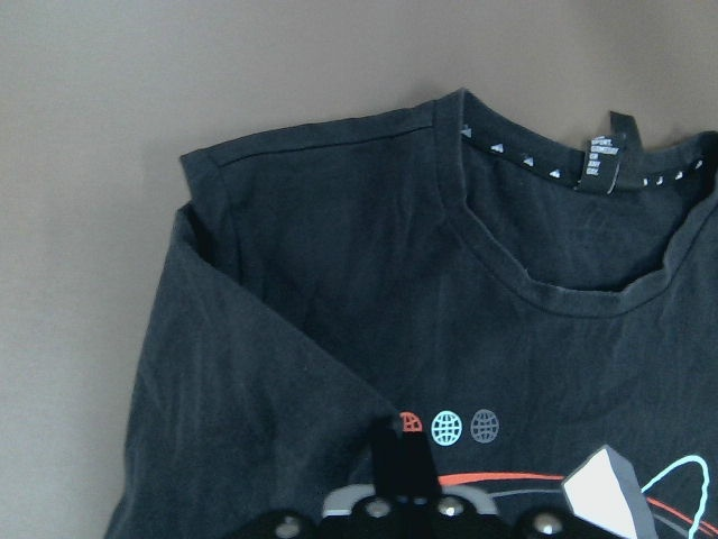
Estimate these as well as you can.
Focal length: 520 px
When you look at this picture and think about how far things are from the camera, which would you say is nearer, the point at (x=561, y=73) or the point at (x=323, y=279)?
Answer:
the point at (x=323, y=279)
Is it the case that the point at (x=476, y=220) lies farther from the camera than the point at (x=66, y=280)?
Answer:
yep
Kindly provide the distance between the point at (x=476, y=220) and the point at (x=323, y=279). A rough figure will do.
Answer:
3 inches
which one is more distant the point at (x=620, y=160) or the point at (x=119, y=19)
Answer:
the point at (x=620, y=160)
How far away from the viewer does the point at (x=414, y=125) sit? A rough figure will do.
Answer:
11 inches
